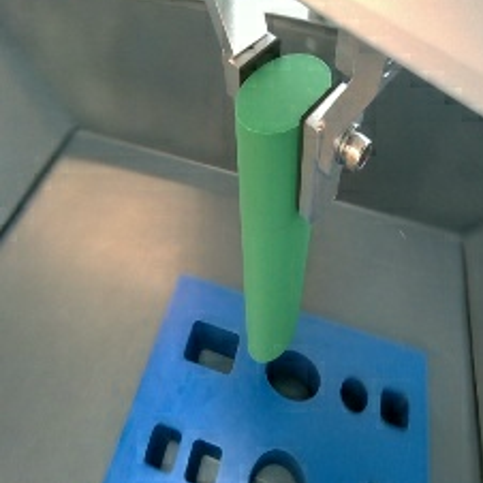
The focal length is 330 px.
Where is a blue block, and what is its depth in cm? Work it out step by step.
Location: (360, 439)
Opposite edges: (135, 396), (426, 396)
Span in pixels = 426 − 135 = 291 px
Actual span ≈ 23.7 cm
Depth = focal length × actual span ÷ span in pixels = 330 × 23.7 ÷ 291 = 26.9 cm
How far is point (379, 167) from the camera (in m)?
0.395
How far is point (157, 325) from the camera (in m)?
0.348
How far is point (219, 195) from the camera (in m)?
0.431
